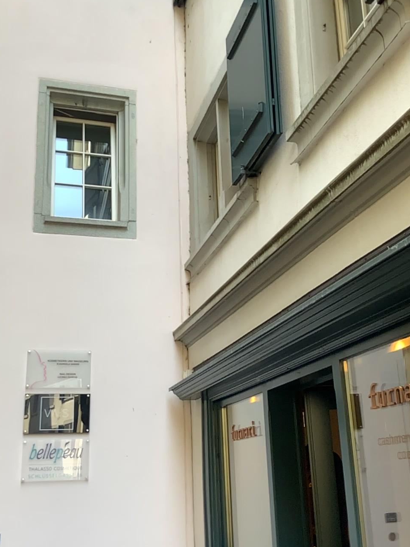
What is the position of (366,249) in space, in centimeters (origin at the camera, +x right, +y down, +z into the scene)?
(69, -10, 289)

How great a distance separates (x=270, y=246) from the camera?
12.1ft

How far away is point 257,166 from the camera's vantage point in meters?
4.15

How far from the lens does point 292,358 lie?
11.7 ft

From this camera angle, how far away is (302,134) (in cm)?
361

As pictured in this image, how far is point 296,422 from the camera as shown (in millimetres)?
4171

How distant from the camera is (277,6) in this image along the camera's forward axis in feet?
13.3

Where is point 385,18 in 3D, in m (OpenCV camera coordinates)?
(0.75, -1.05, 2.80)

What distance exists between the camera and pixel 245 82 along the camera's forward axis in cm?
428

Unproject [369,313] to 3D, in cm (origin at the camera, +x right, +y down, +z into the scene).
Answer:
(68, 16, 280)

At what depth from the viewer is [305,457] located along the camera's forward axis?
13.6 ft

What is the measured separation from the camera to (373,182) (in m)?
2.75
